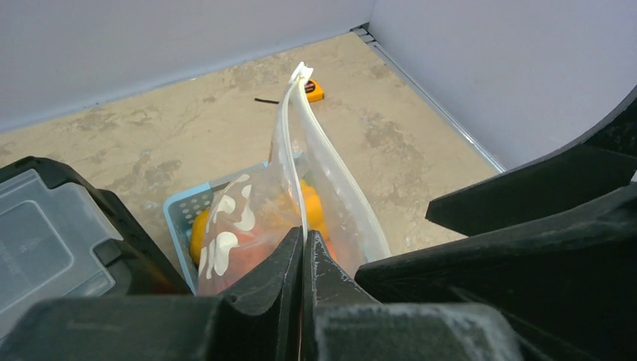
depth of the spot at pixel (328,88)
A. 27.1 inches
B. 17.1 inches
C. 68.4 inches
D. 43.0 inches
A

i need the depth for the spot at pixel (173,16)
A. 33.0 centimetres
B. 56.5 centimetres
B

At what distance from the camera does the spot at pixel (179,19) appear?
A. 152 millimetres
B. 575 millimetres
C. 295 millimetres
B

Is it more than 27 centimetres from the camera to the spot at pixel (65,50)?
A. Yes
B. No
A

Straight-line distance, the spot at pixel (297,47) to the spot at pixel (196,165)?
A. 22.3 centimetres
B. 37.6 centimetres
B

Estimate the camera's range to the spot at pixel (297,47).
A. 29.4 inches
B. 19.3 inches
A

